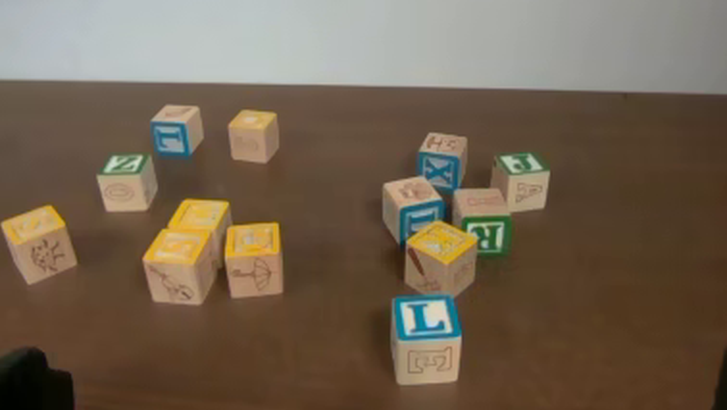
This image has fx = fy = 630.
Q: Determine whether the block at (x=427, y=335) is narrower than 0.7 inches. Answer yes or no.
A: No
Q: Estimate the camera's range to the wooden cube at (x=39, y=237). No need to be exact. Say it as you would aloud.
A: Fifteen inches
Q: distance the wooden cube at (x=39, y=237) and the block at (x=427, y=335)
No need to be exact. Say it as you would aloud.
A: Nine inches
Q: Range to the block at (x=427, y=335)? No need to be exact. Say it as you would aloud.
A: Twelve inches
